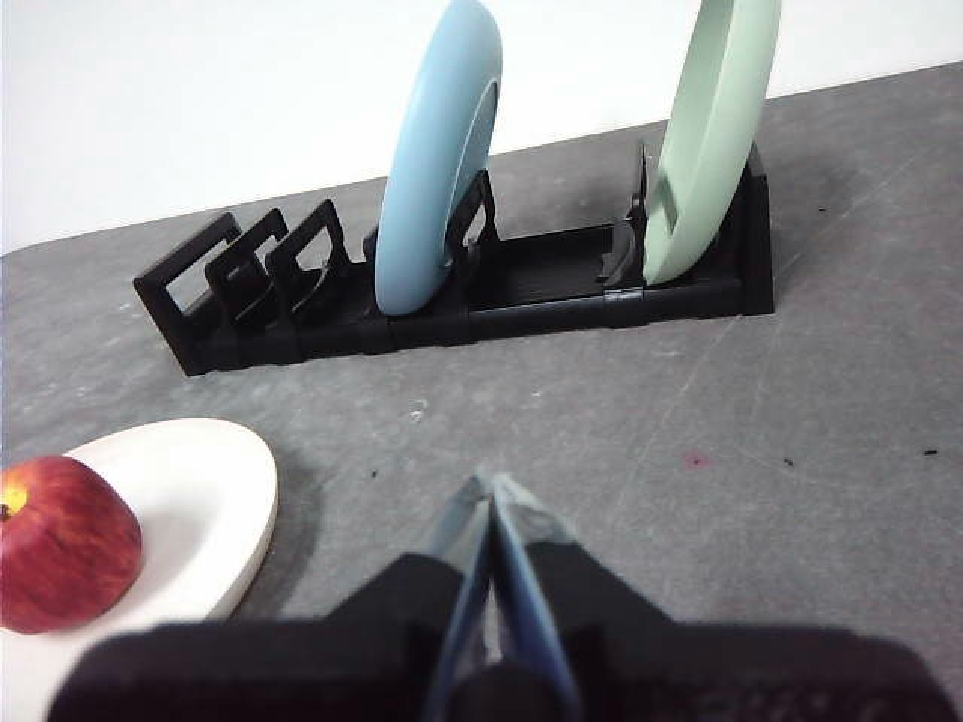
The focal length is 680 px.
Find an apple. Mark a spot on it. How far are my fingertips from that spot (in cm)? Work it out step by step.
Where the fingertips would meet: pixel (493, 489), depth ≈ 13.4 cm
Apple: pixel (60, 543), depth ≈ 27.7 cm
Forward = object depth - fingertip depth = 27.7 - 13.4 = 14.3 cm
Right of the fingertips ≈ -17.6 cm
Down from the fingertips ≈ 4.9 cm
Distance = sqrt(forward^2 + right^2 + down^2) = sqrt(14.3^2 + (-17.6)^2 + 4.9^2) = 23.2 cm
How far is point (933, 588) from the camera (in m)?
0.22
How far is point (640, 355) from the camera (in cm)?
37.5
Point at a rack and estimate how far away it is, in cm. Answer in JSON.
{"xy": [497, 294], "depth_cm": 47.1}
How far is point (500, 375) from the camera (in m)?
0.39
